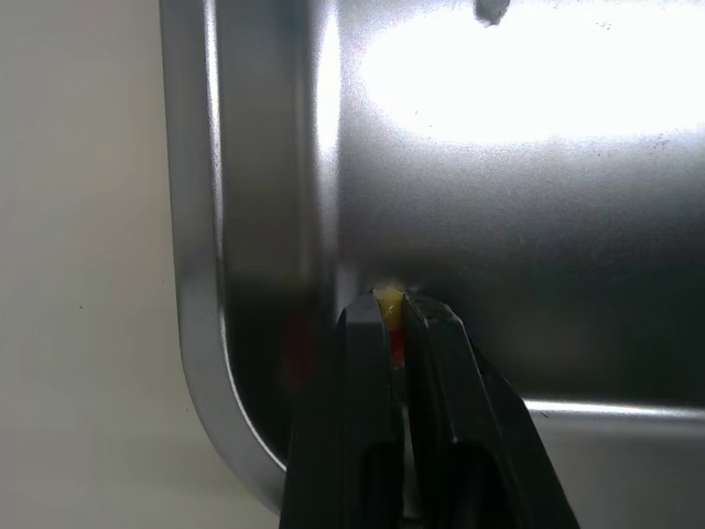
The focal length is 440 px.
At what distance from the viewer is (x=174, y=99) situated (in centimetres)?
8.4

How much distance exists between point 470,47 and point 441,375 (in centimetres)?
7.4

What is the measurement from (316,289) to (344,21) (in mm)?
63

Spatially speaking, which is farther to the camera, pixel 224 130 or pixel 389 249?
pixel 389 249

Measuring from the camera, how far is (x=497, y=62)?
0.317 feet

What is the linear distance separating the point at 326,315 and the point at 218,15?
68 millimetres

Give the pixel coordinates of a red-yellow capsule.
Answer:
(386,305)

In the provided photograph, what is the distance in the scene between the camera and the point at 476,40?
0.097 m

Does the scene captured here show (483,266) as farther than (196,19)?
Yes

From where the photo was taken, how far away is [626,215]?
97 millimetres

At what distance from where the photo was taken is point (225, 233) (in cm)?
8.8

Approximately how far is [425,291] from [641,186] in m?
0.053

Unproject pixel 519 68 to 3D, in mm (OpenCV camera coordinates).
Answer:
(37, -44, 96)

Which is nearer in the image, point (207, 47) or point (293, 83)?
point (207, 47)

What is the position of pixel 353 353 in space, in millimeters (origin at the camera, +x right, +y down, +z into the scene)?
(0, 14, 70)

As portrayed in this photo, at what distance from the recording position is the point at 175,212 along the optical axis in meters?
0.087

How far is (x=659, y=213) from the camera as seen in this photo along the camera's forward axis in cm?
9.6

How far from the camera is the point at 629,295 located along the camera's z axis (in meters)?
0.099
